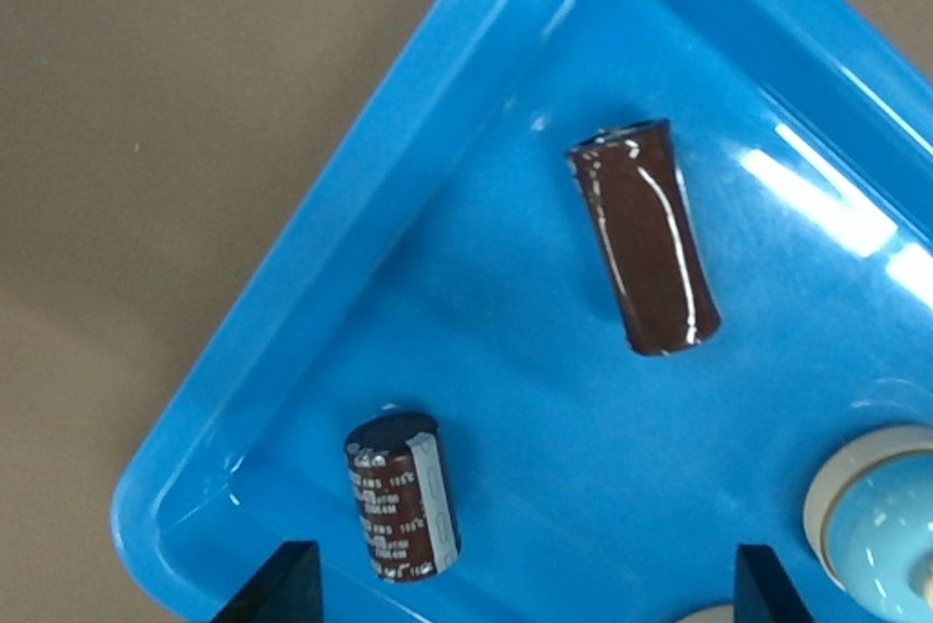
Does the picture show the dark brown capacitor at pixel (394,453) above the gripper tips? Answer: yes
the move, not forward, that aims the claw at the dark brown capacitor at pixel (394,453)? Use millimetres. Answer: 42 left and 18 up
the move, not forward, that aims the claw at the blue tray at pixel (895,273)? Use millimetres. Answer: 111 right and 71 up
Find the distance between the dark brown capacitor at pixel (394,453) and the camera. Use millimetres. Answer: 208
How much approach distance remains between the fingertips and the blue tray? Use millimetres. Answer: 62
